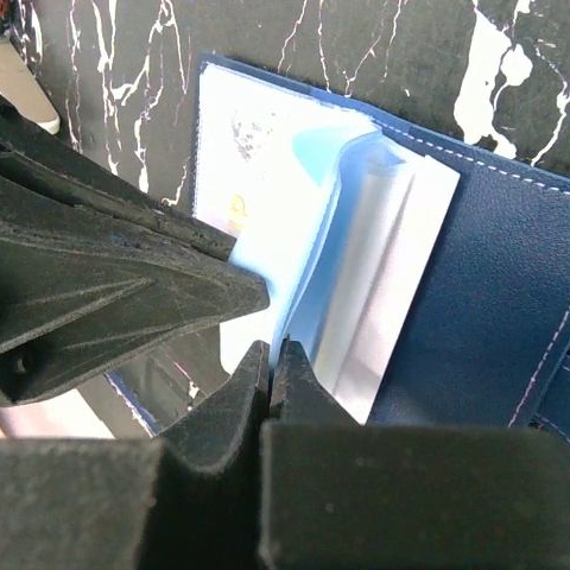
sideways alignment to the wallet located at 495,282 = right 2.3 inches
